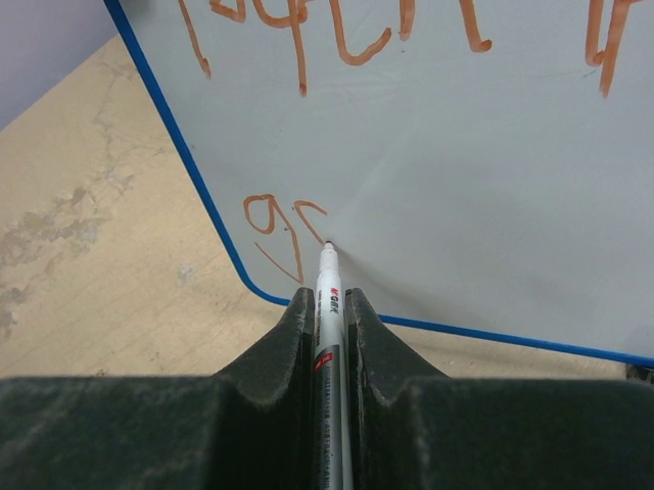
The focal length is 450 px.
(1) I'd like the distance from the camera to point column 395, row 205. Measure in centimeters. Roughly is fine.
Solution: Around 18 centimeters.
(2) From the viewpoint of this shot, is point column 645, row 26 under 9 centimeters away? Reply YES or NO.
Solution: NO.
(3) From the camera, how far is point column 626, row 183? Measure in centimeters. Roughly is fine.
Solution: Around 15 centimeters.
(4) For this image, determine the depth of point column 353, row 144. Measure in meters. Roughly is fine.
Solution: Around 0.17 meters.
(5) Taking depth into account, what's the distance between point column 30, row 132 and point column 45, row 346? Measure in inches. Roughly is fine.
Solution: Around 10 inches.
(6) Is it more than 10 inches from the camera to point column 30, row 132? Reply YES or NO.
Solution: YES.
